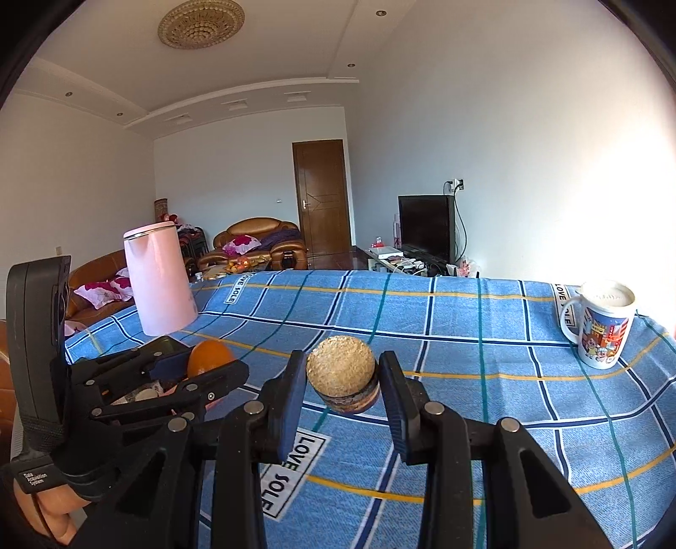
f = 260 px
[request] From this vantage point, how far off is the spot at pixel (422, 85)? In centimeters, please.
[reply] 153.8cm
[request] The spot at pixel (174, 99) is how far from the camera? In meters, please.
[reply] 2.359m
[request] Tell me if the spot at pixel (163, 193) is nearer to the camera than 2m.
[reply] No
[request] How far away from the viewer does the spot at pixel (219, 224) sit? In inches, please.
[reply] 156.6in
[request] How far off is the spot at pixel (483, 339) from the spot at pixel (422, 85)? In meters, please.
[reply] 2.169m
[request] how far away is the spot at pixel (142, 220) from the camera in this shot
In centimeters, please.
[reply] 313.6cm
